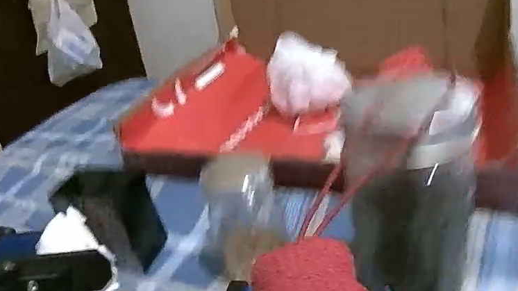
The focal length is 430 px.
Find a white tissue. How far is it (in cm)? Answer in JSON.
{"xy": [308, 78], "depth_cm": 42.6}
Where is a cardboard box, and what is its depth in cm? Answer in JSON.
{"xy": [366, 15], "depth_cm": 49.5}
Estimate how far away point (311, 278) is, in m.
0.119
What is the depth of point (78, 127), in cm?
57.0
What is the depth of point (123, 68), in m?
1.724
